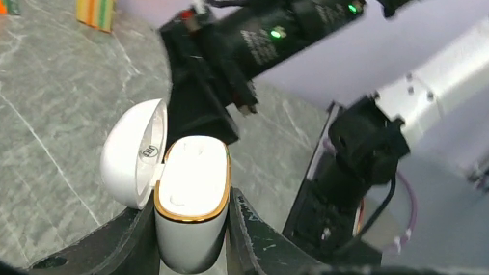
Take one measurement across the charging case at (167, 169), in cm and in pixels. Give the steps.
Real size ~ 5.1 cm
Edges: (124, 113), (222, 239)
Size in pixels = sqrt((222 - 124)**2 + (239 - 113)**2) = 160 px
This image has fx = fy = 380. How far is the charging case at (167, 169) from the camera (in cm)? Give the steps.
Depth = focal length * real size / size in pixels = 380 * 5.1 / 160 = 12.1 cm
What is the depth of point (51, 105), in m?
0.51
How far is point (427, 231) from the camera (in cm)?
54.4
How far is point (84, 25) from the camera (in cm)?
70.5
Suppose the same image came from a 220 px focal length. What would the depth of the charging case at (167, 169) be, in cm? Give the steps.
Depth = focal length * real size / size in pixels = 220 * 5.1 / 160 = 7.0 cm
